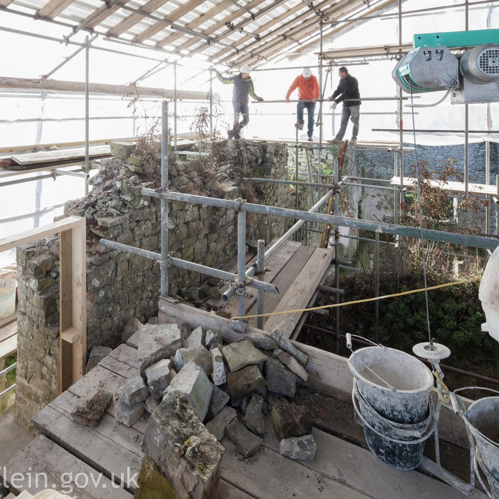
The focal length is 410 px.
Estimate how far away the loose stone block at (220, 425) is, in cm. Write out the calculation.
Edge pixels: (211, 433), (235, 410)
Actual size: about 18.0 cm
Size in the image = sqrt((235 - 211)^2 + (433 - 410)^2) = 33 px
Distance from the camera = focal length * actual size / size in the image = 410 * 18.0 / 33 = 223.6 cm
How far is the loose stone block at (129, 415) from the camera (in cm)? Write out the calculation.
Edge pixels: (114, 411), (144, 411)
Actual size: about 17.0 cm
Size in the image = 144 - 114 = 30 px
Distance from the camera = focal length * actual size / size in the image = 410 * 17.0 / 30 = 232.3 cm
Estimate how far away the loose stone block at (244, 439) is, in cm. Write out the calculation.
Edge pixels: (227, 425), (257, 451)
Actual size: about 20.5 cm
Size in the image = sqrt((257 - 227)^2 + (451 - 425)^2) = 40 px
Distance from the camera = focal length * actual size / size in the image = 410 * 20.5 / 40 = 210.1 cm
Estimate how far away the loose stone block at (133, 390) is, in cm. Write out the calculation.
Edge pixels: (118, 397), (147, 386)
Actual size: about 17.7 cm
Size in the image = sqrt((147 - 118)^2 + (397 - 386)^2) = 31 px
Distance from the camera = focal length * actual size / size in the image = 410 * 17.7 / 31 = 234.1 cm
